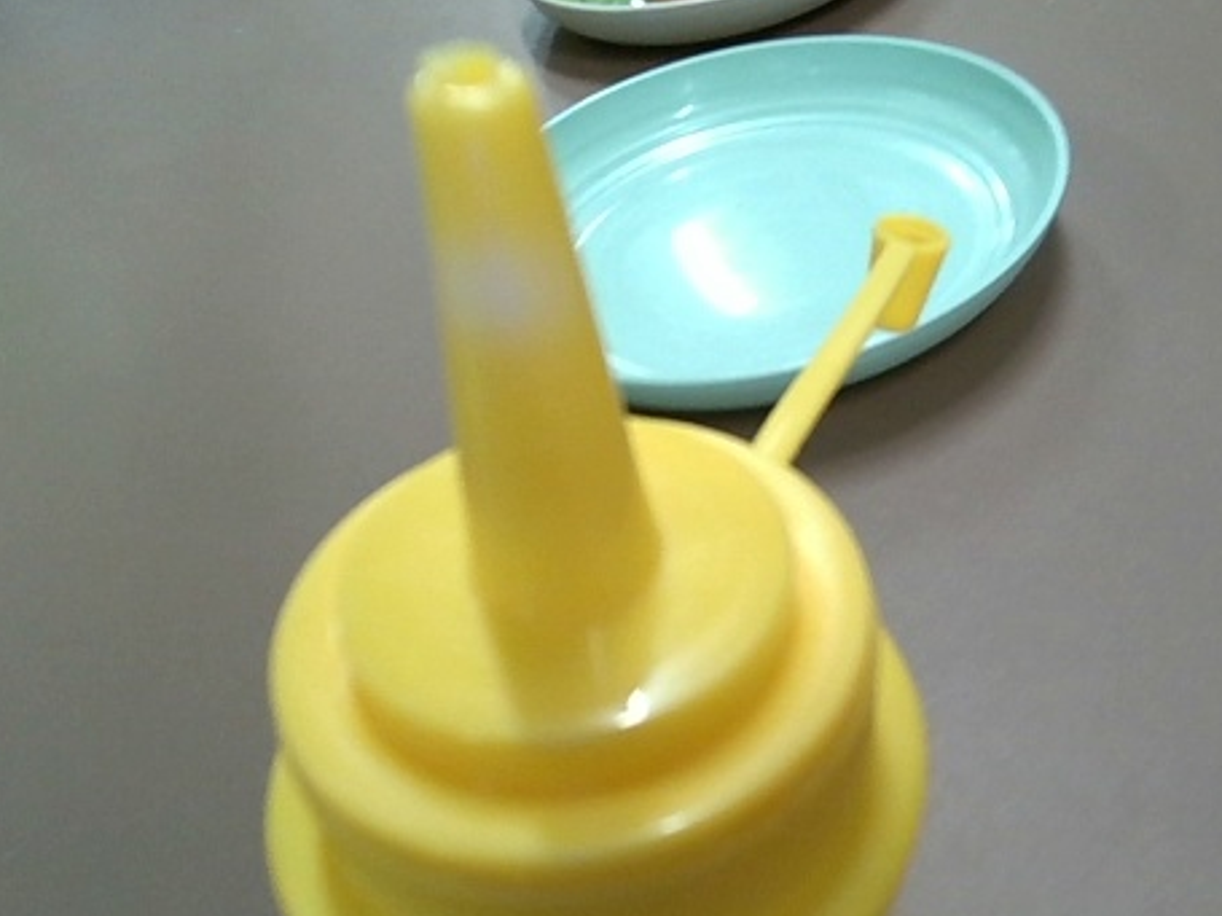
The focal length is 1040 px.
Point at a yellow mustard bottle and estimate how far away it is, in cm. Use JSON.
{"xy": [592, 815], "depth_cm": 6.8}
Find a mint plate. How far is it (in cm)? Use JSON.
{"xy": [796, 210], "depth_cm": 35.6}
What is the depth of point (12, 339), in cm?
40.3
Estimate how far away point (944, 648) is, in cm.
24.0
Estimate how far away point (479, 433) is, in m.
0.068
